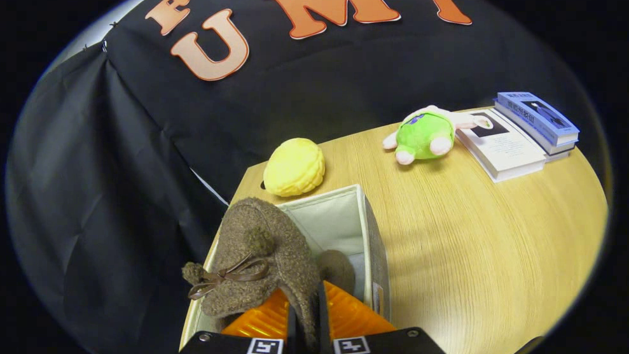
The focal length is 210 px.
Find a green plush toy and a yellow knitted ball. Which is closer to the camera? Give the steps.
Green plush toy: pixel (425, 135), depth ≈ 33.2 cm
Yellow knitted ball: pixel (293, 167), depth ≈ 45.7 cm
Compare the depths: 33.2 < 45.7
Answer: green plush toy
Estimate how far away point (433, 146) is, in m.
0.317
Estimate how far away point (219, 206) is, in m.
0.938
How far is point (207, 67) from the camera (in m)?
0.521
